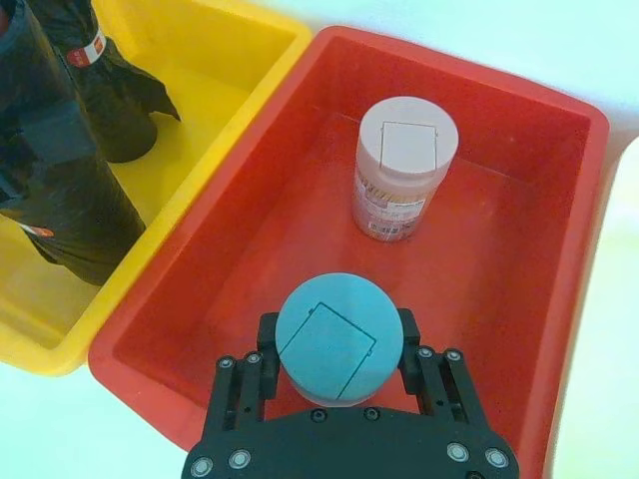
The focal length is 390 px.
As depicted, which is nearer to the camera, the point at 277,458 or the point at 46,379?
the point at 277,458

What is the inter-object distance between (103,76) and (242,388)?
0.666 feet

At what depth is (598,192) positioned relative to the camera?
0.198 meters

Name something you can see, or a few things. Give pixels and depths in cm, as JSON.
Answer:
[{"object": "blue-lidded jar", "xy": [335, 349], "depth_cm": 14.8}]

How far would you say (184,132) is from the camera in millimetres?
304

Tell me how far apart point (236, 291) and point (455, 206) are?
160 millimetres

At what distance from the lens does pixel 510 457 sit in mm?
91

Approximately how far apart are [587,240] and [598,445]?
0.122 m

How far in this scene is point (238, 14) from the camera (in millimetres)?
263

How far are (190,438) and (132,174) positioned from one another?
0.207 m

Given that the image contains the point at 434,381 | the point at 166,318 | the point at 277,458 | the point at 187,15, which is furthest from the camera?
the point at 187,15

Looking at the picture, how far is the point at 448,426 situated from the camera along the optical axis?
9.9 centimetres

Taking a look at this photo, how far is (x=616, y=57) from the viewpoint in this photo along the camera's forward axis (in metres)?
0.211

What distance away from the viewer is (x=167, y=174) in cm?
28.8

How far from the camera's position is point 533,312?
0.602ft

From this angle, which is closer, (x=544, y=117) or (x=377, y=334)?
(x=377, y=334)

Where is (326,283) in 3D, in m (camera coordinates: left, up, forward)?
(-0.002, -0.018, 0.159)

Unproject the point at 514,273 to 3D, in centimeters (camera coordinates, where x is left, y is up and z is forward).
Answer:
(-11.7, -2.1, 23.5)
